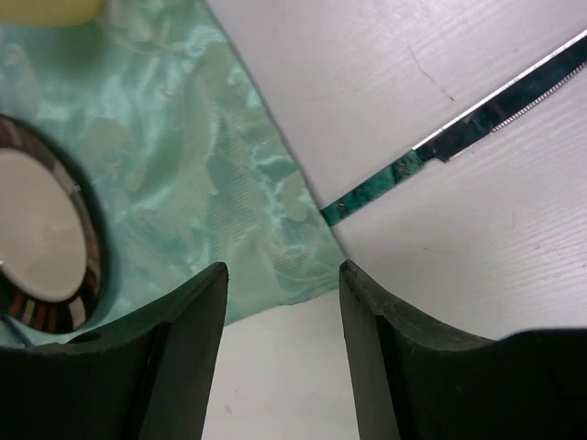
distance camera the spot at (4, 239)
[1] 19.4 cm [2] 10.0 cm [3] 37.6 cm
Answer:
[3] 37.6 cm
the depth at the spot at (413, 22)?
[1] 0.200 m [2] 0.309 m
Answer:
[1] 0.200 m
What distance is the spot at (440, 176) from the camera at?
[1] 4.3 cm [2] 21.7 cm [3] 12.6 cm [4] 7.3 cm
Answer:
[2] 21.7 cm
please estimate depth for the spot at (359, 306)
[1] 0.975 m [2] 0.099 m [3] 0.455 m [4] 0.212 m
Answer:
[2] 0.099 m
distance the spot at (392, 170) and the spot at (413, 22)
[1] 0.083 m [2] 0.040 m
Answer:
[1] 0.083 m
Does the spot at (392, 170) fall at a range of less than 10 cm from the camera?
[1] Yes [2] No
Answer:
[2] No
